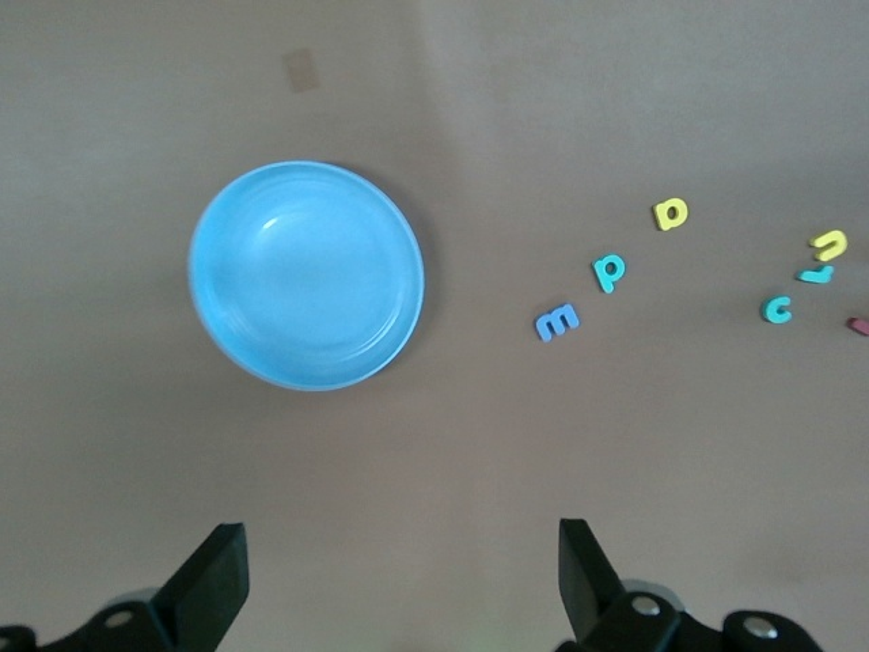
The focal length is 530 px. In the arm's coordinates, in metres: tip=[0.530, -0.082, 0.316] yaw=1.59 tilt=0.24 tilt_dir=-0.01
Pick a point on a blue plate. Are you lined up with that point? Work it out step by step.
Blue plate: at (306, 261)
Going straight down, the gripper lands at: (428, 284)
Gap right in the image ≈ -0.106 m
Gap up in the image ≈ 0.024 m
Image right, in the arm's axes = (cos(yaw), sin(yaw)) = (cos(1.59), sin(1.59)) = (-0.019, 1.000)
Image up, in the arm's axes = (-sin(yaw), cos(yaw)) = (-1.000, -0.019)
Move = gap right × image right + gap up × image up = -0.106 × (-0.019, 1.000) + 0.024 × (-1.000, -0.019) = (-0.022, -0.106) m
New position = tip + move = (0.530, -0.082) + (-0.022, -0.106) = (0.508, -0.188) m
Length of the move = √((-0.022)² + (-0.106)²) = 0.108 m
Lined up (within 0.02 m)? 0.108 ≥ 0.02, so no
